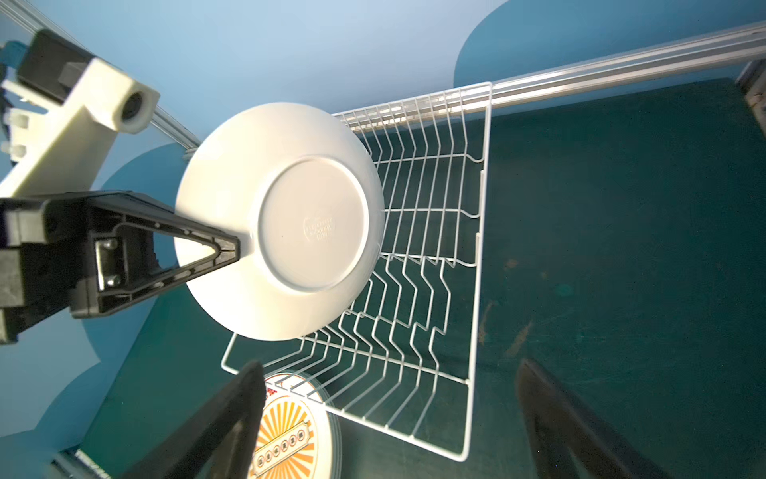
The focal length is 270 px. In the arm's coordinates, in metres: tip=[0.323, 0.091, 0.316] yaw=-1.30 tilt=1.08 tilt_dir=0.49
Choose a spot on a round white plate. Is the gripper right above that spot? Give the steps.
Round white plate: pixel (315, 224)
Where the gripper would land: (476, 402)
Offset right in the image ≈ -0.092 m
Offset up in the image ≈ 0.118 m
Image right, in the arm's axes = (cos(yaw), sin(yaw)) = (cos(-1.30), sin(-1.30)) = (0.267, -0.964)
Image up, in the arm's axes = (-sin(yaw), cos(yaw)) = (0.964, 0.267)
Move = offset right · image right + offset up · image up = -0.092 · (0.267, -0.964) + 0.118 · (0.964, 0.267) = (0.089, 0.120) m
New position = tip + move = (0.323, 0.091) + (0.089, 0.120) = (0.412, 0.211) m
Length of the move = √(0.089² + 0.120²) = 0.149 m
Lined up (within 0.02 m)? 0.149 ≥ 0.02, so no
